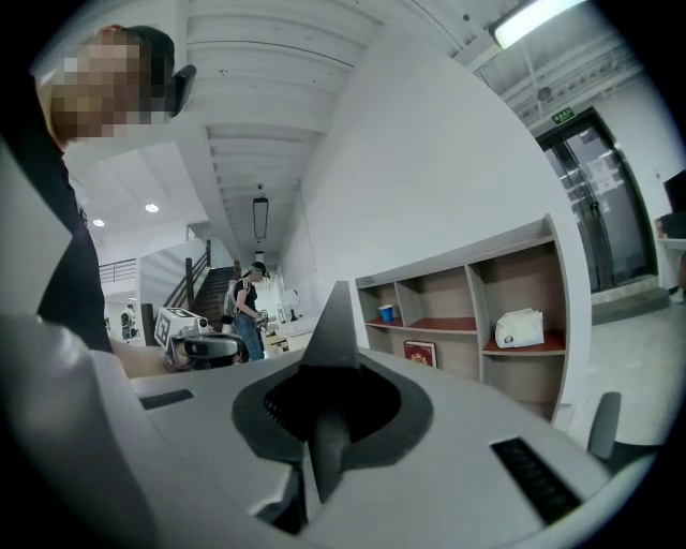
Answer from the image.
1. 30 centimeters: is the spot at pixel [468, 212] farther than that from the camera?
yes
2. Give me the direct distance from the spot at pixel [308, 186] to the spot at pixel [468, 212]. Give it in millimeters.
about 1884 millimeters
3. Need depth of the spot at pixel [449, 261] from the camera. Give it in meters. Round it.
about 0.57 meters
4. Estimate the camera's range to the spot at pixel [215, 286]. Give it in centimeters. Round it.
about 458 centimeters
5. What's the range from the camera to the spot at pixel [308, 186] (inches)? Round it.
about 75 inches
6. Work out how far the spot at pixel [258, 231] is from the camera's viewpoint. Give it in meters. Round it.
about 2.64 meters
